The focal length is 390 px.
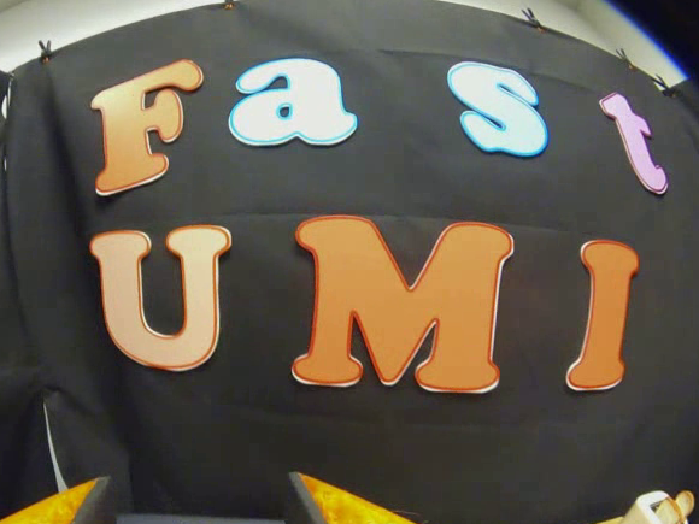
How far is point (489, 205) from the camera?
0.620 meters

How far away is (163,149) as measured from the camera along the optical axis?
2.173 ft

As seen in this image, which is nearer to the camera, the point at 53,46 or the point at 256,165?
the point at 256,165

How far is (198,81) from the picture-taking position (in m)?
0.674

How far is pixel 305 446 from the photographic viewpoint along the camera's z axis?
605 millimetres

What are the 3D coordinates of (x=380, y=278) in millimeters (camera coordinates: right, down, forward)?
(49, 28, 611)

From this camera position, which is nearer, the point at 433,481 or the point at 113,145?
the point at 433,481

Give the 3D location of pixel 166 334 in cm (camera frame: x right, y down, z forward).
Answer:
(-33.0, 14.8, 63.0)

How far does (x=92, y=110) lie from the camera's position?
68.4cm

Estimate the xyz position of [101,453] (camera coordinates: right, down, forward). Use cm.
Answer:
(-58.4, 54.6, 69.5)

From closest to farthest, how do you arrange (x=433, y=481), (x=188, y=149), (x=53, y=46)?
(x=433, y=481), (x=188, y=149), (x=53, y=46)

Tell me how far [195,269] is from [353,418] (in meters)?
0.400

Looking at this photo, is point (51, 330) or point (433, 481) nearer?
point (433, 481)

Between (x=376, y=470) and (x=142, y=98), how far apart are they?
3.117ft

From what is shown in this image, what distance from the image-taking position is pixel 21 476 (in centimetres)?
50.5

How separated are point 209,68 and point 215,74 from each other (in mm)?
26

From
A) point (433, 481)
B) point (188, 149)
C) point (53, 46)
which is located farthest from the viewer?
point (53, 46)

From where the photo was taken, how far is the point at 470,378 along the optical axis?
59.5cm

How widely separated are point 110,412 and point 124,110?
807 millimetres

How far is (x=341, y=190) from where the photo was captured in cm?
63.2

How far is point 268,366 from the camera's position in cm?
61.5

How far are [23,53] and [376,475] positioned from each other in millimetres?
1550

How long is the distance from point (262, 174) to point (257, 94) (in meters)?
0.193
